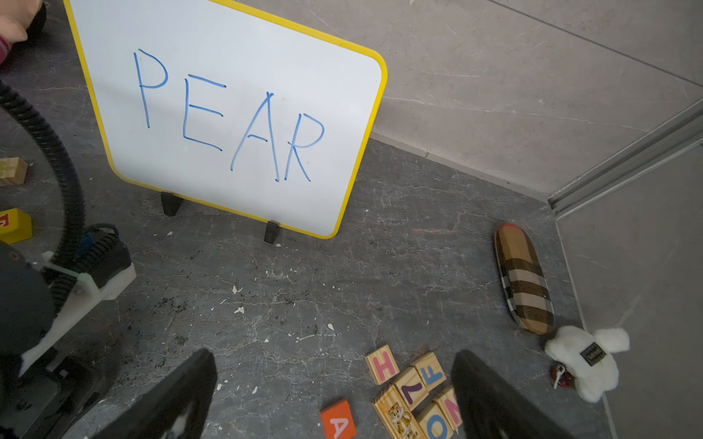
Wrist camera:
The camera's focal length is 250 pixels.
> Next, the distance between pixel [192, 326] and the block @ [338, 423]. (in m)
0.186 meters
> Determine whether pixel [218, 251] is positioned at a distance of less than 0.14 meters from the camera.
no
> Tell me which of the block @ [338, 423] and pixel [534, 148] is more distant from the lens.
pixel [534, 148]
> Length of the straight line joining pixel [454, 45] and pixel [584, 308]? (in m)
0.500 meters
> Is distance camera to pixel [349, 101] smaller than 0.1 meters?
no
